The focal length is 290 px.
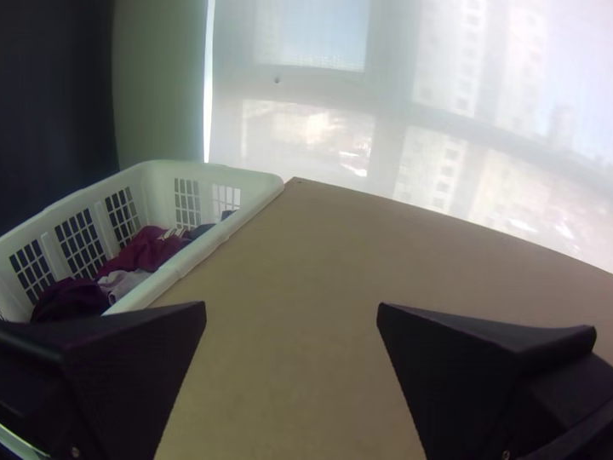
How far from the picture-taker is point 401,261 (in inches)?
15.18

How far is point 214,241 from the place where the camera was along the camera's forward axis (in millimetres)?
362

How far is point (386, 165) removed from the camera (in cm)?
75.0

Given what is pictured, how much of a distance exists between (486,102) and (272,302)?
2.238ft

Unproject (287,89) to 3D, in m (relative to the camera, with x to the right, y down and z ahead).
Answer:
(-0.048, -0.383, 0.738)

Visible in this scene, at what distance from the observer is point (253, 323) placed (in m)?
0.270

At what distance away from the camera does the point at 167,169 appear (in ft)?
2.166

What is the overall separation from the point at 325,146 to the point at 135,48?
0.871m

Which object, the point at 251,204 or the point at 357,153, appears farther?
the point at 357,153

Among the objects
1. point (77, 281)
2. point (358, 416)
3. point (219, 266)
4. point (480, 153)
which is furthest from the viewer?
point (480, 153)

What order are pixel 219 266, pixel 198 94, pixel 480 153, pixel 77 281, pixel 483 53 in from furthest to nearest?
pixel 198 94 > pixel 480 153 > pixel 483 53 > pixel 77 281 > pixel 219 266

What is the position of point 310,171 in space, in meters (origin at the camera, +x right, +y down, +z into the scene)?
(0.012, -0.168, 0.834)

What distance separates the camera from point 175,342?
79 mm

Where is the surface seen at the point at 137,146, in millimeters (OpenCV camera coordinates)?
(-712, -362, 1063)

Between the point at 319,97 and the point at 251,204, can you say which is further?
the point at 319,97

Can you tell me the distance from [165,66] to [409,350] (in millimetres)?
1132

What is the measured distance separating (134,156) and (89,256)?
728mm

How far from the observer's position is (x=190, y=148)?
38.70 inches

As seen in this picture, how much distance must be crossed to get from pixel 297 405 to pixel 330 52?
749mm

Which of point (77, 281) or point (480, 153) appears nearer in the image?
point (77, 281)

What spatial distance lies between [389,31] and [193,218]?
2.223 ft

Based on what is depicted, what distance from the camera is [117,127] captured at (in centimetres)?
105.8

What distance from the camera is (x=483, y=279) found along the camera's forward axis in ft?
1.185
